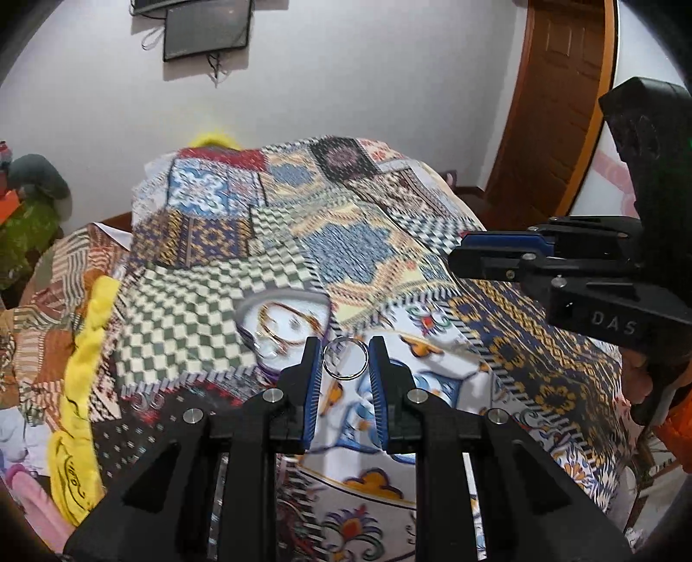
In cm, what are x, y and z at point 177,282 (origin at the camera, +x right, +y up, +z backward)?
(-22.4, -0.5, -30.2)

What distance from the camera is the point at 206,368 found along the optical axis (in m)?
0.232

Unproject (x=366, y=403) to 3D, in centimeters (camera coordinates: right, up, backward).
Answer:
(1.5, -9.7, -19.2)

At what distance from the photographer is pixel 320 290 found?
1.038 feet

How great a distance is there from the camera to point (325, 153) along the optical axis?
2.374 feet

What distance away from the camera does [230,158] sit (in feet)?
1.929

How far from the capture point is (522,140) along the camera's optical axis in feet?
4.938

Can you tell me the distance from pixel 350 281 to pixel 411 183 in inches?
17.45

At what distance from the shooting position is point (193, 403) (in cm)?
19.9

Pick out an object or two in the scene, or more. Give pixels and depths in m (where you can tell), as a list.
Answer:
- yellow cloth (82,372)
- patchwork bedspread (355,242): 0.384 m
- silver ring (345,358)
- heart-shaped jewelry box (283,322): 0.261 m
- wooden door (558,108)

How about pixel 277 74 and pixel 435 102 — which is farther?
pixel 435 102

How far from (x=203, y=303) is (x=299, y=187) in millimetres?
416

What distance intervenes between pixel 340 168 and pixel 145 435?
711 millimetres

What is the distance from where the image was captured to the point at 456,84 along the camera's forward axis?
4.345 ft

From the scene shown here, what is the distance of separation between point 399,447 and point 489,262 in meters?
0.102

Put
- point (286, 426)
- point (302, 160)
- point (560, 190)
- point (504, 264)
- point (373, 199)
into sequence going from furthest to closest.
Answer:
point (560, 190), point (302, 160), point (373, 199), point (504, 264), point (286, 426)

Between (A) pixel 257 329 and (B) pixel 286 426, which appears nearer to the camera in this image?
(B) pixel 286 426

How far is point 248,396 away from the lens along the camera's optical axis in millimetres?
221
